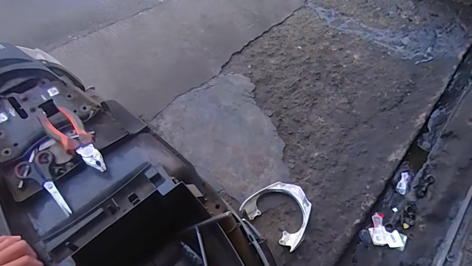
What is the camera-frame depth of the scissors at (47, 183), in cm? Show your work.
Edges: (29, 159), (72, 213)
Physical span across the view ≈ 11.9 cm
Span in the image = sqrt((72 - 29)^2 + (213 - 159)^2) = 69 px
Focal length ≈ 280 px
Depth = focal length * physical span / span in the image = 280 * 11.9 / 69 = 48.3 cm
